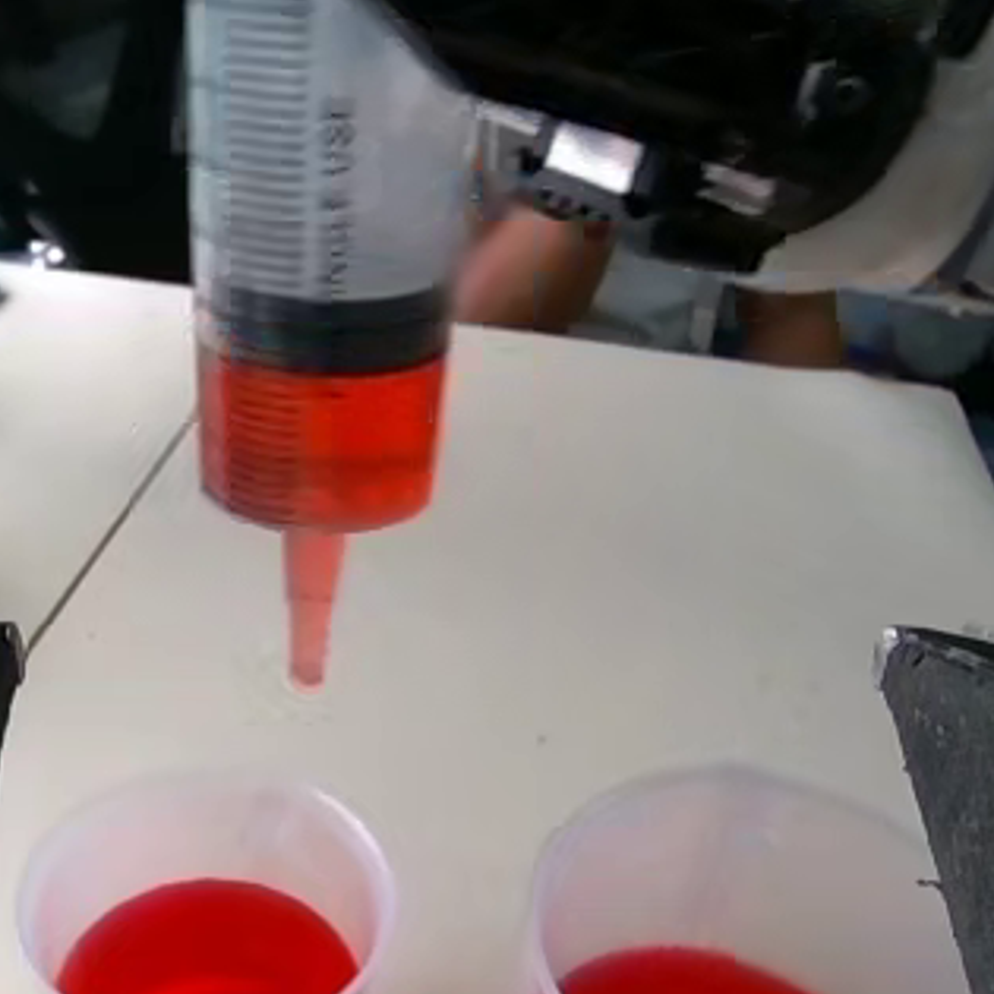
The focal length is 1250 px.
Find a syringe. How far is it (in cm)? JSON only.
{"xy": [326, 140], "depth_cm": 16.3}
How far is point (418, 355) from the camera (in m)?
0.182
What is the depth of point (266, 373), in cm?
18.4
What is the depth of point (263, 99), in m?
0.163
